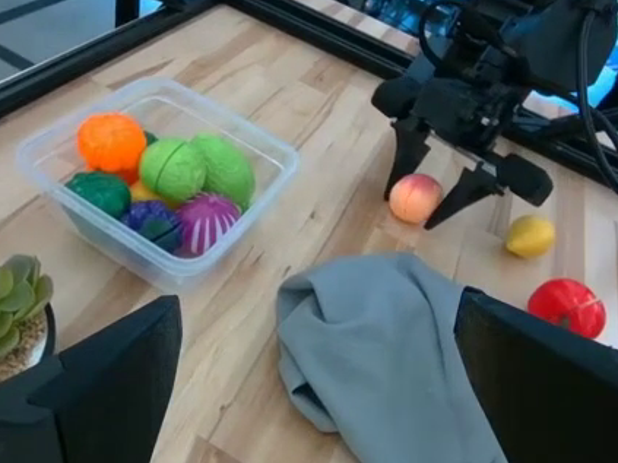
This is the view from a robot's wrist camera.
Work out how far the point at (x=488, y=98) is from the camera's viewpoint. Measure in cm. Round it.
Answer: 42 centimetres
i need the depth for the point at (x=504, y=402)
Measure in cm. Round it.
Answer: 9 centimetres
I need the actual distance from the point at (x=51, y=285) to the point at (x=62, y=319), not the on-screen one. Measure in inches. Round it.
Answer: 3 inches
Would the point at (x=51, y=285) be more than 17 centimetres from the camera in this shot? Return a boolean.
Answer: true
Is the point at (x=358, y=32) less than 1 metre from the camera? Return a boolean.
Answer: true
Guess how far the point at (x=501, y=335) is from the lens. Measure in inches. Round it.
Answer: 4 inches
